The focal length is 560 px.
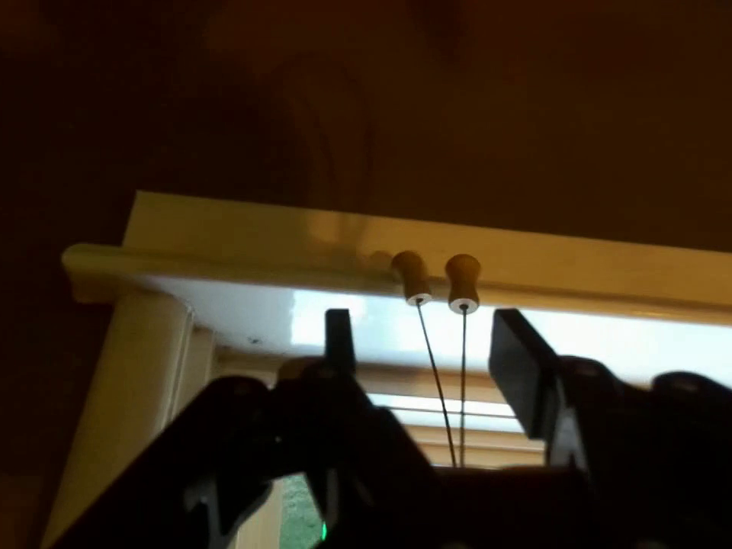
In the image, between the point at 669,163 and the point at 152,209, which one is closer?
the point at 152,209

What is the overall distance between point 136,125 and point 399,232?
0.209 m

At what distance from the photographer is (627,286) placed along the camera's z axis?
0.370 m

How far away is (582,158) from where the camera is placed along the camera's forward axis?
0.473 meters

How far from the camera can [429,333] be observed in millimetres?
362

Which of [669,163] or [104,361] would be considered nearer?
[104,361]

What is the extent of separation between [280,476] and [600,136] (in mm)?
458

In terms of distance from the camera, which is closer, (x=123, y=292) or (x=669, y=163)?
(x=123, y=292)

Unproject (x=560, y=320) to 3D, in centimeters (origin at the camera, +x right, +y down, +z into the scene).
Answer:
(11.7, 2.8, 35.1)

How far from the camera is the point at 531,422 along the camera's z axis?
0.474ft

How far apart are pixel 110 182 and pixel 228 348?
139 millimetres

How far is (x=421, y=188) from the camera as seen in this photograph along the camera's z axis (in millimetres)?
423

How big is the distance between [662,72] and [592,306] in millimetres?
329

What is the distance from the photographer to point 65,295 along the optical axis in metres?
0.326

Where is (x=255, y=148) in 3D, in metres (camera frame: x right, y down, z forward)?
(-0.082, -0.094, 0.411)

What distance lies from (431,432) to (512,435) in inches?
2.43

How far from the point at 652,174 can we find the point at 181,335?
15.52 inches

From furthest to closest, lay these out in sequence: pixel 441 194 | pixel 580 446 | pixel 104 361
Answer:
pixel 441 194, pixel 104 361, pixel 580 446

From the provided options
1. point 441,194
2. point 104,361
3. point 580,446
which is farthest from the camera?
point 441,194

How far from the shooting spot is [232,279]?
307 millimetres

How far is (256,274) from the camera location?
311mm

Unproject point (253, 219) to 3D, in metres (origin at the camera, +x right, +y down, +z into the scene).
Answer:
(-0.071, -0.035, 0.348)

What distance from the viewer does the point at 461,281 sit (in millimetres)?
318
